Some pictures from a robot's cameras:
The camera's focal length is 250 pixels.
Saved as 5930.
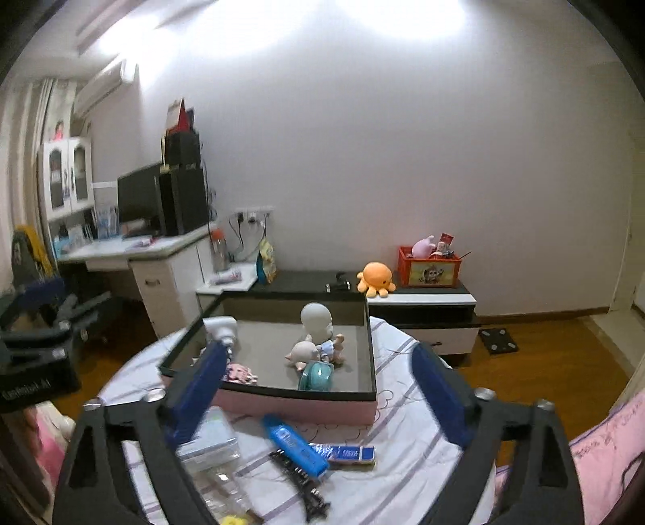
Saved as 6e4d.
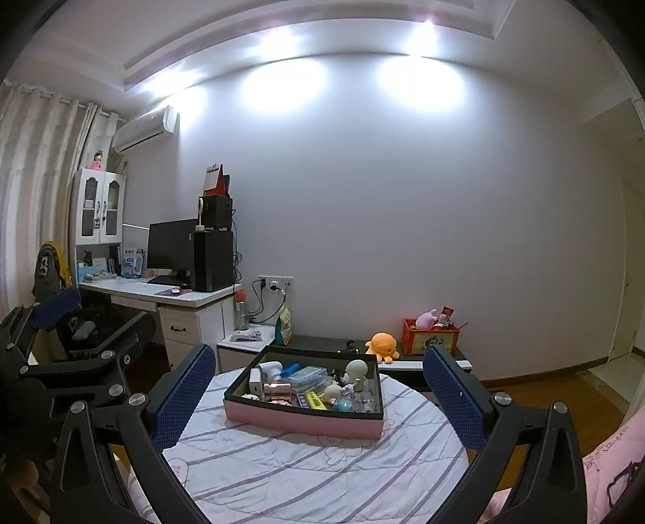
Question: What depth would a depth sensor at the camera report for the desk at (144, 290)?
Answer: 133.9 cm

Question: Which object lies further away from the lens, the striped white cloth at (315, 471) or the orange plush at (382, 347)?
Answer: the orange plush

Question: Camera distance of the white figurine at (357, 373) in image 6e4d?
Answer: 49.2 cm

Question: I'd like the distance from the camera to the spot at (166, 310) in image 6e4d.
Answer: 120.1 cm

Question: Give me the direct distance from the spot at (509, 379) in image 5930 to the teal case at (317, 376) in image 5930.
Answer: 137.4 cm

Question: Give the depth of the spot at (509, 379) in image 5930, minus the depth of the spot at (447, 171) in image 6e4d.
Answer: -37.3 cm

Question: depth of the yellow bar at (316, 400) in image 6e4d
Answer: 44.3 cm

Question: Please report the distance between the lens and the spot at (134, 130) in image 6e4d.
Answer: 159.4 cm

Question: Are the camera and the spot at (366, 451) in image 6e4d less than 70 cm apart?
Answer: yes

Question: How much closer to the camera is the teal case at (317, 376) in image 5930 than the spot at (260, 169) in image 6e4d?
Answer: 130.1 cm

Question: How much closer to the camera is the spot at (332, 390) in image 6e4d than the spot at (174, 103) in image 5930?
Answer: 53.6 cm

